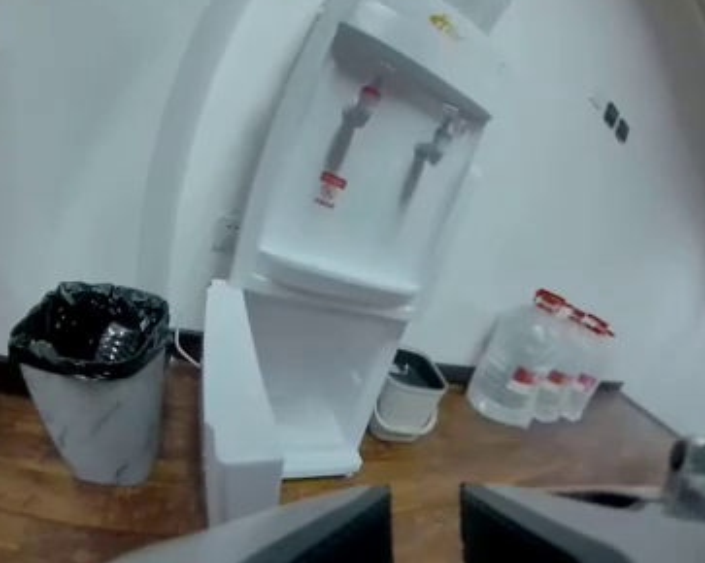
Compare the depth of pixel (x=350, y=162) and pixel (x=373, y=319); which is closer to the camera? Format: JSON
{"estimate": "pixel (x=350, y=162)"}

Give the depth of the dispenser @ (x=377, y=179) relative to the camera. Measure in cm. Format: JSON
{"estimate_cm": 40.5}

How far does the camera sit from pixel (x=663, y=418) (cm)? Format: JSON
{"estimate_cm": 128.7}

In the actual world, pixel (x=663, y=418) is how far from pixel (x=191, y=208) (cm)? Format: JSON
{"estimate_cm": 302.6}

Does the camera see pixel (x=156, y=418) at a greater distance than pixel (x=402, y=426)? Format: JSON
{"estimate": false}

